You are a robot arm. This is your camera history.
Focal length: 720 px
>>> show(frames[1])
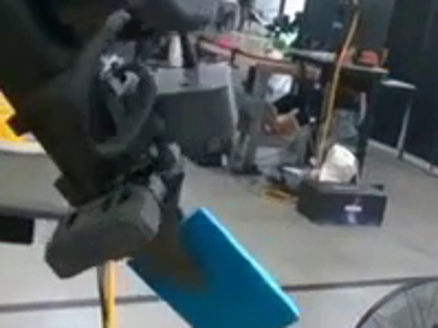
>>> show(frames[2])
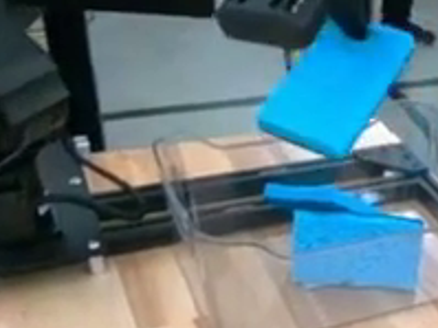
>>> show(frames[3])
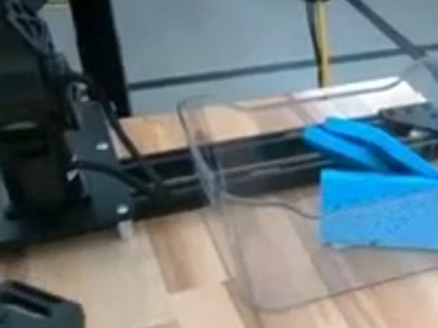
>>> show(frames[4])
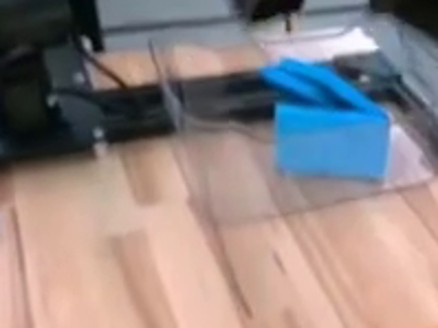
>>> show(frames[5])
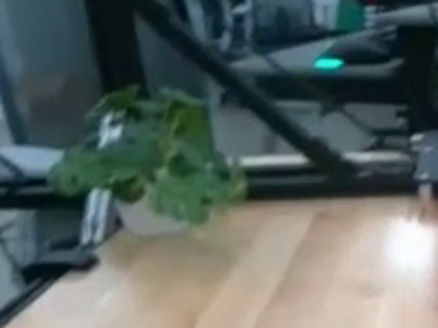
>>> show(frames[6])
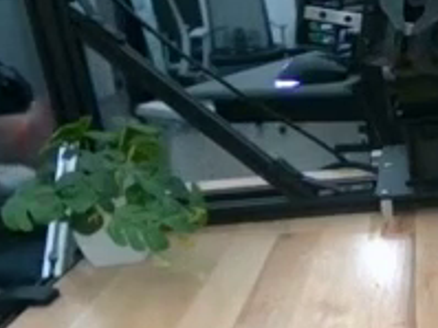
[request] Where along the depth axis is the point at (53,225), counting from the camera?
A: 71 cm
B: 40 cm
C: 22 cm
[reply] A
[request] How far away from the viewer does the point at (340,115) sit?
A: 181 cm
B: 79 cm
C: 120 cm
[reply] C
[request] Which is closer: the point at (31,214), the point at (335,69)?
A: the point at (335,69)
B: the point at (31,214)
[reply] B
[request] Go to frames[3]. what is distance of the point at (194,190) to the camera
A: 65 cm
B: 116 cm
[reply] A
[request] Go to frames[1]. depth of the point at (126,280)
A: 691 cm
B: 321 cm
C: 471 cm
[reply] B
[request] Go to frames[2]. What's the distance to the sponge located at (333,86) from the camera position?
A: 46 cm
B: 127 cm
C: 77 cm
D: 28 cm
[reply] A
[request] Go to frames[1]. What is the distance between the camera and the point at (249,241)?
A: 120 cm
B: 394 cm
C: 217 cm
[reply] B
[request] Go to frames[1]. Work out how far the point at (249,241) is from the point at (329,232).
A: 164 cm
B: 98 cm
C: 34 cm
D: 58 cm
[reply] D
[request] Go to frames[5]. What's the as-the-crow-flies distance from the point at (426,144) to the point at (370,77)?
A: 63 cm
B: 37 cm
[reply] B
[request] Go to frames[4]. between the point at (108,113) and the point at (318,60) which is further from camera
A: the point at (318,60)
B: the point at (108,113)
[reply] A
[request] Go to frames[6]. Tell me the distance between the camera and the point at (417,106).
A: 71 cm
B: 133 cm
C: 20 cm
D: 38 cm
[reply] A
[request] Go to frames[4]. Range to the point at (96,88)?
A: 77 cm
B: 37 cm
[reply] A
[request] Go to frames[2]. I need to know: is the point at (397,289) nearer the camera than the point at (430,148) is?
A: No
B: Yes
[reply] B
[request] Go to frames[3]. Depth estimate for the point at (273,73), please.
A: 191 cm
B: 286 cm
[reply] B
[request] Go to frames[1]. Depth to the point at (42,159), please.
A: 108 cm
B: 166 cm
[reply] A
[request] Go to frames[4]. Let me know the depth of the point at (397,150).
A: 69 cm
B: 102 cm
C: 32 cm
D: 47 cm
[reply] A
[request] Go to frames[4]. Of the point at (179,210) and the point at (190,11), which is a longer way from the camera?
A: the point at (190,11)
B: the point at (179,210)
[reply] A
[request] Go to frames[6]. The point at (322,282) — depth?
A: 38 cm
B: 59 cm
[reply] B
